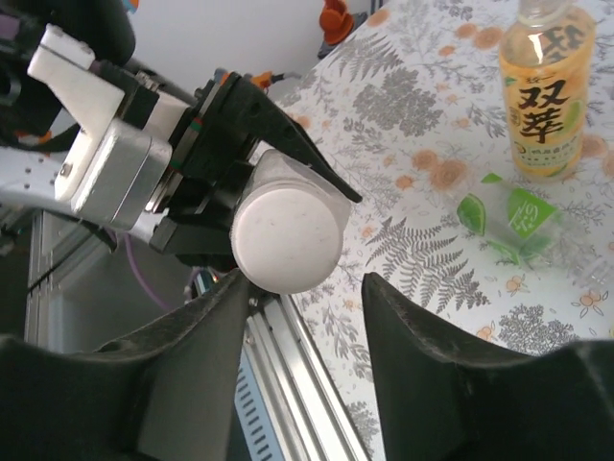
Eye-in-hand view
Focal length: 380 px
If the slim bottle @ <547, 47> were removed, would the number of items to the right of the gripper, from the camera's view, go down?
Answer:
yes
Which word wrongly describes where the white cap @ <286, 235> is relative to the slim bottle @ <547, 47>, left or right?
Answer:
right
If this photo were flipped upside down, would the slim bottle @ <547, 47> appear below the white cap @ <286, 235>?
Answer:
yes
